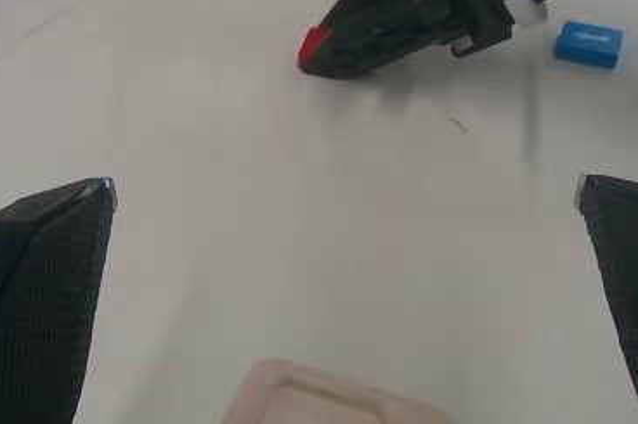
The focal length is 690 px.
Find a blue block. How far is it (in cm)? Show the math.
Position in the image: (588, 44)
Endpoints: (558, 38), (620, 50)
Size in pixels = sqrt((620 - 558)^2 + (50 - 38)^2) = 63 px
Real size: about 3.1 cm
Depth = focal length * real size / size in pixels = 690 * 3.1 / 63 = 34.0 cm
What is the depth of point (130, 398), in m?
0.195
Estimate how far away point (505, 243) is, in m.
0.248
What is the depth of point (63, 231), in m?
0.084
